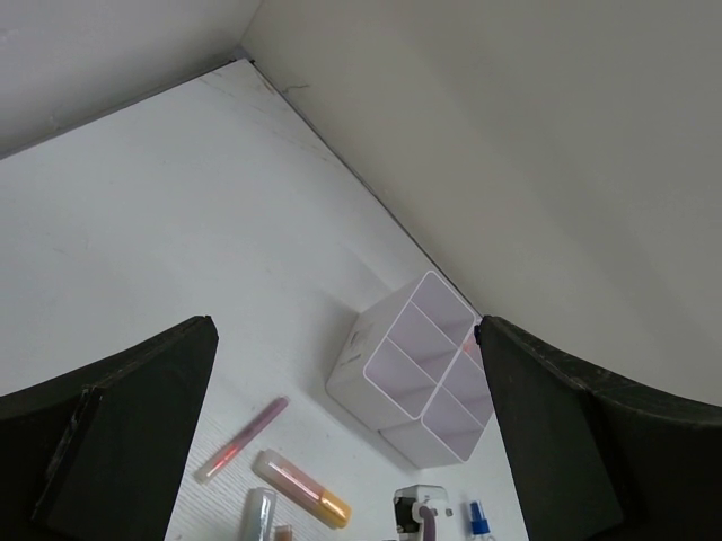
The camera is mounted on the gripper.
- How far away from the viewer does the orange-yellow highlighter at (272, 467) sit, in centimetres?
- 43.0 centimetres
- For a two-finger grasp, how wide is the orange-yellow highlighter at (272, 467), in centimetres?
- 2.5 centimetres
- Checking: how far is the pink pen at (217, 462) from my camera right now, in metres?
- 0.401 metres
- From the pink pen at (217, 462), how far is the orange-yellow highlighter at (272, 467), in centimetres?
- 5.6 centimetres
